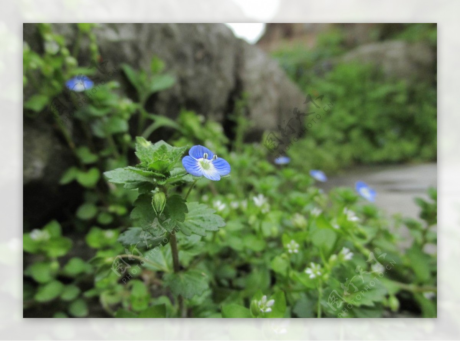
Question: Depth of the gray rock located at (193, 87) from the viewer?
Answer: It's 14.9 in away.

